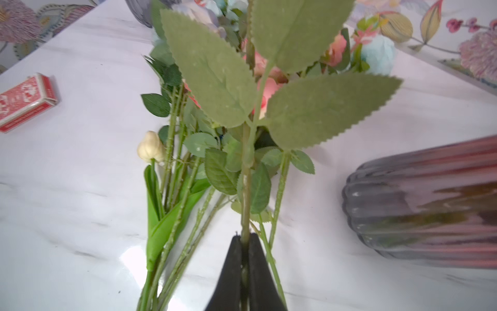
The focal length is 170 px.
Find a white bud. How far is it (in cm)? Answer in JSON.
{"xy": [151, 147], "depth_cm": 23.8}
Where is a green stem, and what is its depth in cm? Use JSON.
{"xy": [168, 246], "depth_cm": 19.8}
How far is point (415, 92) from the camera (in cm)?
27.2
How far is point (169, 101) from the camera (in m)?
0.262
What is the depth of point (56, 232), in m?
0.240
